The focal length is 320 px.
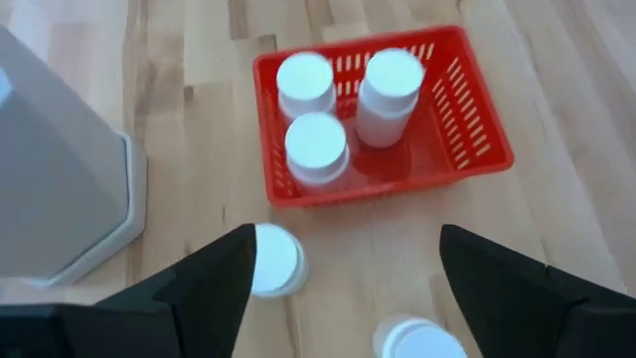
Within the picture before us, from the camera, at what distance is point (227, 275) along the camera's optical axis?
0.261 feet

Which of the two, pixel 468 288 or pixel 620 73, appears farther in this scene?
pixel 620 73

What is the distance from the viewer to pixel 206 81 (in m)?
0.306

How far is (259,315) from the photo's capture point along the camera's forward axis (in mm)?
234

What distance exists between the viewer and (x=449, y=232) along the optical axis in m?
0.100

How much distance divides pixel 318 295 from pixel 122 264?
0.513 ft

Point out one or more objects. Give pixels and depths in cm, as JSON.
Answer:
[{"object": "red basket", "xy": [477, 129], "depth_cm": 22.6}]

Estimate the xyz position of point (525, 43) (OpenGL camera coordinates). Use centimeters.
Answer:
(19.5, 13.3, -30.4)

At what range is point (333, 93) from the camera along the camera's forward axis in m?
0.219

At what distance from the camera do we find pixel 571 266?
0.236 m

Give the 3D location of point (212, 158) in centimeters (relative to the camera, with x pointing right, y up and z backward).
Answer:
(-9.4, 2.1, -27.8)

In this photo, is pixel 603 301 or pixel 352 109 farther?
pixel 352 109

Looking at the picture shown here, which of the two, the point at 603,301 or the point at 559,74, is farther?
the point at 559,74

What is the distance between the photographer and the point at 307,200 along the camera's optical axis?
0.203 meters

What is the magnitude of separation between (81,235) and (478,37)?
0.372m

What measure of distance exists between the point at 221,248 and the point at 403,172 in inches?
7.99

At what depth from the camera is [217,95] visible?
0.983 feet

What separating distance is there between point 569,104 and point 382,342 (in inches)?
10.36
